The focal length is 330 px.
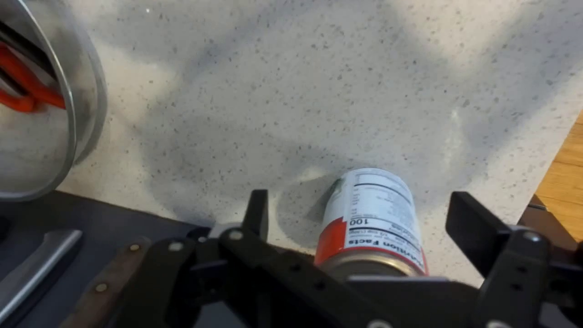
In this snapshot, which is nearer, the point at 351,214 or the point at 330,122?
the point at 351,214

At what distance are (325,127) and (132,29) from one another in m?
0.176

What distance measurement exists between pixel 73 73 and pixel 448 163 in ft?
0.948

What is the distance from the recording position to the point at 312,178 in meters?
0.299

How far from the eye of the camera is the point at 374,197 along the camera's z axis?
238mm

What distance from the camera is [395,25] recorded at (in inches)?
9.18

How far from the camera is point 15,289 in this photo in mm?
241

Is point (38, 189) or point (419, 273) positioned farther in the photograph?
point (38, 189)

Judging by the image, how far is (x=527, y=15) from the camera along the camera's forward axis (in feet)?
0.709

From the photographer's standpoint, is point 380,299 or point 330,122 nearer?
point 380,299

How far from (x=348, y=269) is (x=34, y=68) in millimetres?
311

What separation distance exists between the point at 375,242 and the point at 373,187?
0.065 metres

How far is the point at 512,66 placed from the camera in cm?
23.0

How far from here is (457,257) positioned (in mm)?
306

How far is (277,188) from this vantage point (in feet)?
1.020

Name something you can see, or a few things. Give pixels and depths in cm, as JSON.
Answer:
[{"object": "can", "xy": [373, 218], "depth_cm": 21.4}]

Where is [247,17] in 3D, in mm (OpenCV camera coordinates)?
(-35, -111, 250)

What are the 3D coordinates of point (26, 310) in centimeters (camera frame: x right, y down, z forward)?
(-19.2, 10.4, 24.0)
